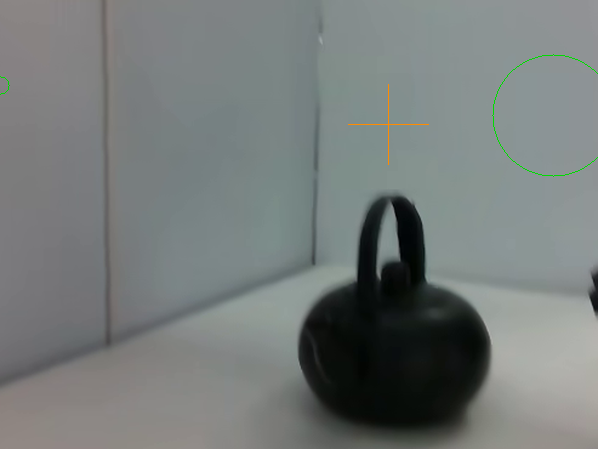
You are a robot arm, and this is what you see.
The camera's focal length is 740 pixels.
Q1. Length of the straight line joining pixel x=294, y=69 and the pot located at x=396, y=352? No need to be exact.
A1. 52 cm.

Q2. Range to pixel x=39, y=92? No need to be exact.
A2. 57 cm.

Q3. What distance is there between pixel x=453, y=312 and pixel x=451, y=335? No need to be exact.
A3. 2 cm.

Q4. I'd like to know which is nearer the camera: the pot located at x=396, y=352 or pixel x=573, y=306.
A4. The pot located at x=396, y=352.

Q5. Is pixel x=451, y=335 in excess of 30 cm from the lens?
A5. Yep.

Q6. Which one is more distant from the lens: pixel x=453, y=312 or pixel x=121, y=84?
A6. Pixel x=121, y=84.

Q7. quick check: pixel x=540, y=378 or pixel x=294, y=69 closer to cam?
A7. Pixel x=540, y=378.

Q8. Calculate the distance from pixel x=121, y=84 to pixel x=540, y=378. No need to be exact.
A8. 43 cm.

